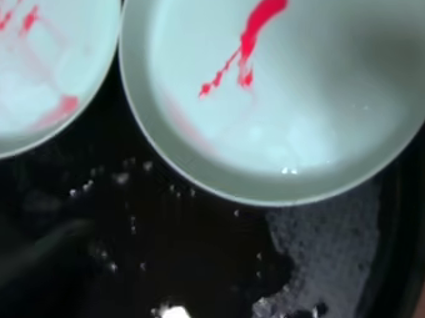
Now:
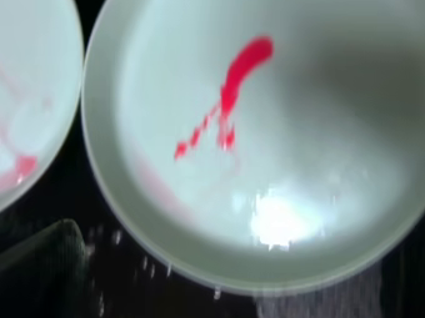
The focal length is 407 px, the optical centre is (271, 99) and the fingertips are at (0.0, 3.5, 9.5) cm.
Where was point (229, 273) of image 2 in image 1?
[247, 192]
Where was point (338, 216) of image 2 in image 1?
[340, 146]
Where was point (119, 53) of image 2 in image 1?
[152, 4]
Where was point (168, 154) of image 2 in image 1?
[194, 93]
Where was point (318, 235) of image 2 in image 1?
[323, 162]
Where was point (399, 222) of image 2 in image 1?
[393, 149]
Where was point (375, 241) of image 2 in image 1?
[372, 165]
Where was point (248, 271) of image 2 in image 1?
[263, 190]
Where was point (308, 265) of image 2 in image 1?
[314, 185]
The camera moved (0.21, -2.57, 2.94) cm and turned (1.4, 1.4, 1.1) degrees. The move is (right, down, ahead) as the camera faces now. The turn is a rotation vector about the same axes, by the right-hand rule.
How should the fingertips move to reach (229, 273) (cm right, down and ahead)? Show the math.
Same point in image 1: (247, 192)
Lens distortion: small
With the camera's turn undone = (247, 192) rotated by (-1.4, -1.4, -1.1) degrees = (239, 203)
Disparity in y = 203 − 273 = -70 px
Pixels from centre = 203 − 99 = 104 px
Depth = (focal length × move down − pixels from centre × move ahead) / disparity = (407 × (-2.57) − 104 × 2.94) / (-70) = (-1045.99 − 305.76) / (-70) = -1351.75 / (-70) = 19.3 cm
Right of the camera = (x − centre x) × depth / focal length = (229 − 271) × 19.3 / 407 = -2.0 cm
Down from the camera = (y − centre y) × depth / focal length = (273 − 99) × 19.3 / 407 = 8.3 cm
Offset = (right, down, depth) − fingertips = (-2.0, 8.3, 19.3) − (0.0, 3.5, 9.5) = (-2.0, 4.8, 9.8) cm
Is that point where the fingertips would close? no
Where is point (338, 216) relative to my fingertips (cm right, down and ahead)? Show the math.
Same point in image 1: (340, 146)
Lens distortion: small
With the camera's turn undone = (340, 146) rotated by (-1.4, -1.4, -1.1) degrees = (331, 155)
Disparity in y = 155 − 216 = -61 px
Pixels from centre = 155 − 99 = 56 px
Depth = (focal length × move down − pixels from centre × move ahead) / disparity = (407 × (-2.57) − 56 × 2.94) / (-61) = (-1045.99 − 164.64) / (-61) = -1210.63 / (-61) = 19.8 cm
Right of the camera = (x − centre x) × depth / focal length = (338 − 271) × 19.8 / 407 = 3.3 cm
Down from the camera = (y − centre y) × depth / focal length = (216 − 99) × 19.8 / 407 = 5.7 cm
Offset = (right, down, depth) − fingertips = (3.3, 5.7, 19.8) − (0.0, 3.5, 9.5) = (3.3, 2.2, 10.3) cm
Is that point where the fingertips would close? no
